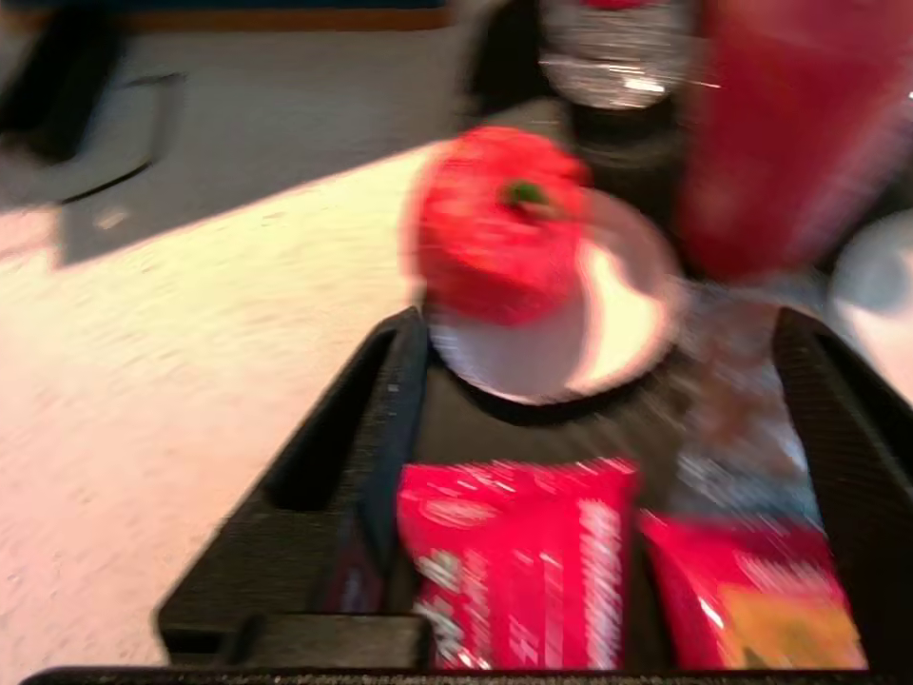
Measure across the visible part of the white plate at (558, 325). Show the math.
Physical size ≈ 11.0 cm
Edges: (474, 386), (669, 246)
Apparent size = √((669 - 474)² + (386 - 246)²) = 240 px
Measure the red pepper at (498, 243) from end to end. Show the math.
Physical size ≈ 7.8 cm
Edges: (487, 321), (515, 130)
Apparent size = √((515 - 487)² + (321 - 130)²) = 193 px
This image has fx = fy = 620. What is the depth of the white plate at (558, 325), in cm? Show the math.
Distance = focal length · physical size / apparent size = 620 · 11.0 / 240 = 28.4 cm
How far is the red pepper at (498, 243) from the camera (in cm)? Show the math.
Distance = focal length · physical size / apparent size = 620 · 7.8 / 193 = 25.1 cm
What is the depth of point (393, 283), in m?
0.307
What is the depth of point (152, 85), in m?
0.376
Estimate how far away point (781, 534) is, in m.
0.219
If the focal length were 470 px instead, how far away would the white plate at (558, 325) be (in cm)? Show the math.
Distance = focal length · physical size / apparent size = 470 · 11.0 / 240 = 21.5 cm
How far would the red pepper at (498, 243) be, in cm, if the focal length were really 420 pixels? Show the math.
Distance = focal length · physical size / apparent size = 420 · 7.8 / 193 = 17.0 cm
